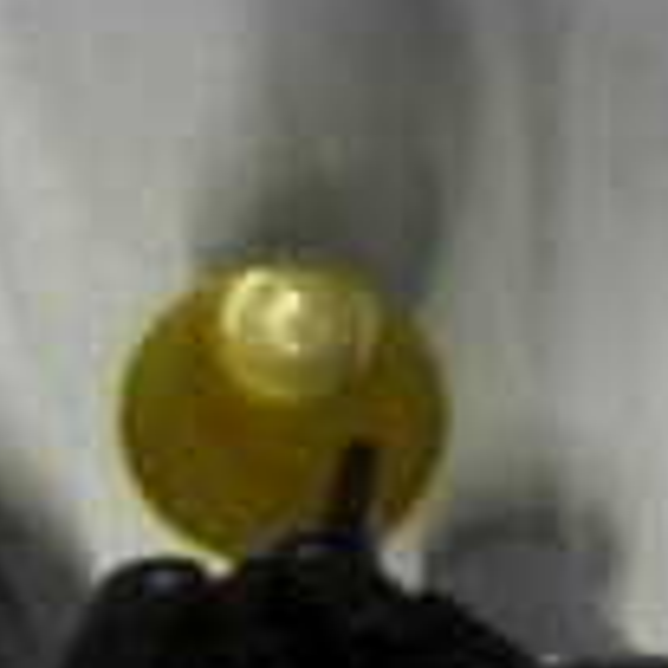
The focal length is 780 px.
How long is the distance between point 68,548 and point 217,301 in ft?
0.339

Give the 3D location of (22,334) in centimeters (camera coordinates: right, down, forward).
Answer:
(-9.6, 0.0, 26.6)

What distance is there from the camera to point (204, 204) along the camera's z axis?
0.831ft

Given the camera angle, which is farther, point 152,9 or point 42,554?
point 42,554

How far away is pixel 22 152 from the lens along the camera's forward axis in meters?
0.252

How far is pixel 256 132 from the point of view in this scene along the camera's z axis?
0.811ft

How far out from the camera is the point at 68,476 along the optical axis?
0.278m

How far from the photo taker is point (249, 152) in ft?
0.816

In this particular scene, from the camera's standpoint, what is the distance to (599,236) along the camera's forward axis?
25.0 centimetres

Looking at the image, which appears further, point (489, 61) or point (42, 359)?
point (42, 359)

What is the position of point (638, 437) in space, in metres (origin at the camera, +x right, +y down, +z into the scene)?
(0.109, 0.037, 0.267)

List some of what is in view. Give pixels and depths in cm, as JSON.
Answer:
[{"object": "yellow cup", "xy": [282, 405], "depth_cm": 26.3}]

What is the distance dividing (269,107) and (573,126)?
9.5cm

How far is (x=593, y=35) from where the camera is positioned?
0.771 feet

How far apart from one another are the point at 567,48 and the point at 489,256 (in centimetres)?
6.8

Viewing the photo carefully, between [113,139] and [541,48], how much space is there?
13.3 centimetres

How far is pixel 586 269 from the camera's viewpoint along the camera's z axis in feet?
0.830

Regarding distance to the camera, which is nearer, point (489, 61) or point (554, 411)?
point (489, 61)
